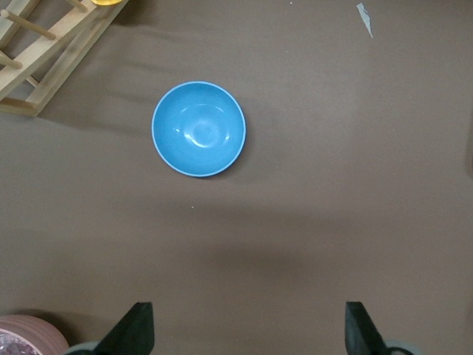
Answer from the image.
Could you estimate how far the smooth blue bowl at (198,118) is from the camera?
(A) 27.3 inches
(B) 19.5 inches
(B) 19.5 inches
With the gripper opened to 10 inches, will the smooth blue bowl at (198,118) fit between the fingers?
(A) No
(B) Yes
(B) Yes
